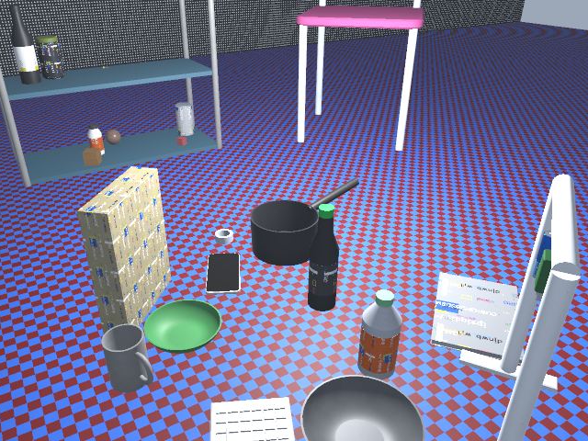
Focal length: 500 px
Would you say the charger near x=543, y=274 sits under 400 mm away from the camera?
no
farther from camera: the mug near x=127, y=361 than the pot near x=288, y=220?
no
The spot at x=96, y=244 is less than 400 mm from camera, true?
no
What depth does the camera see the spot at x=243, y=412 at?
800 mm
